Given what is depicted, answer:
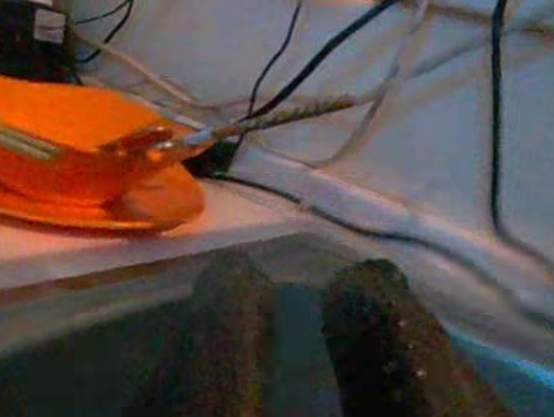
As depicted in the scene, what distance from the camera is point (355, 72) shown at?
1.644ft

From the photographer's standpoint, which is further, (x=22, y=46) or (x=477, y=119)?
(x=22, y=46)

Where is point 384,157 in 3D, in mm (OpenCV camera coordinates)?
(90, -42, 503)

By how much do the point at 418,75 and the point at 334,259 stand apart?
0.159 meters

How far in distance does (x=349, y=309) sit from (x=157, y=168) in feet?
1.039

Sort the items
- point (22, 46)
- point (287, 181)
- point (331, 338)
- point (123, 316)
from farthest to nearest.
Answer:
1. point (22, 46)
2. point (287, 181)
3. point (123, 316)
4. point (331, 338)

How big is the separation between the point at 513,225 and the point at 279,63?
0.247 metres

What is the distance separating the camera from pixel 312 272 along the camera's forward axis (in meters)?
0.411

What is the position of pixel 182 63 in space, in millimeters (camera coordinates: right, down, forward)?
(-99, -150, 619)

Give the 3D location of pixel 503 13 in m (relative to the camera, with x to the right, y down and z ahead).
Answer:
(0.140, -0.120, 0.374)

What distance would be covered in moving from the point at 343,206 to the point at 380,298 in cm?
44.4

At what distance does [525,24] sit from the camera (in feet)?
1.342

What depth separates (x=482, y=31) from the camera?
443 mm

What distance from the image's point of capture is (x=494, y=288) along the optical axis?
0.448m

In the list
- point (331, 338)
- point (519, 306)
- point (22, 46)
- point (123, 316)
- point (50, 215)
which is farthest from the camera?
point (22, 46)

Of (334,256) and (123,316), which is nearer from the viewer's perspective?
(123,316)

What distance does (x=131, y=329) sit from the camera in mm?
306

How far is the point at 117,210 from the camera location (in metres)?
0.402

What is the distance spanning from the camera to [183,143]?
0.384 metres

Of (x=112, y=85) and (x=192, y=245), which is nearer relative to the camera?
(x=192, y=245)

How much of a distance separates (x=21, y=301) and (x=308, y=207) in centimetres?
30.5

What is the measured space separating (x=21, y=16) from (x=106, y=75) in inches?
4.22

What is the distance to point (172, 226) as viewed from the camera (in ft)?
1.308
